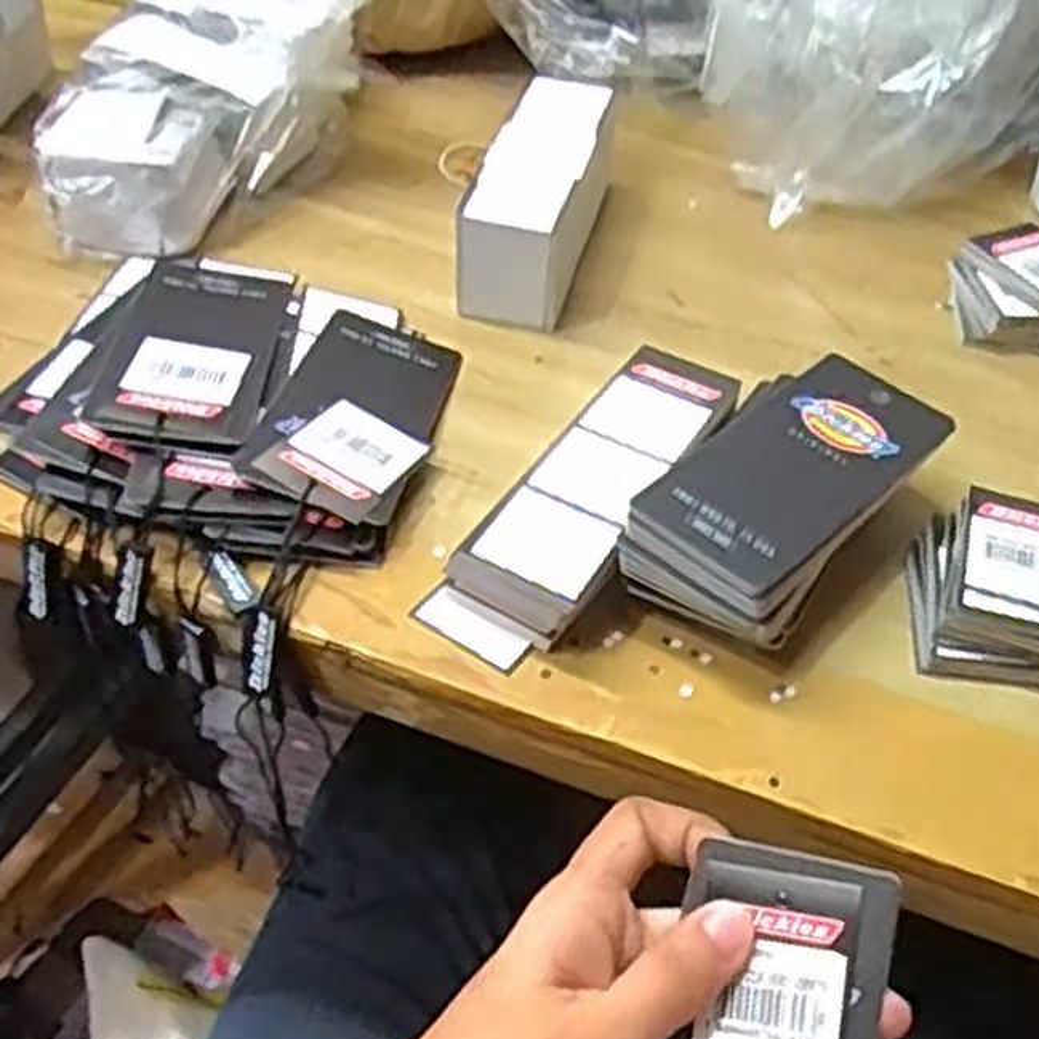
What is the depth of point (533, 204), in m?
0.442
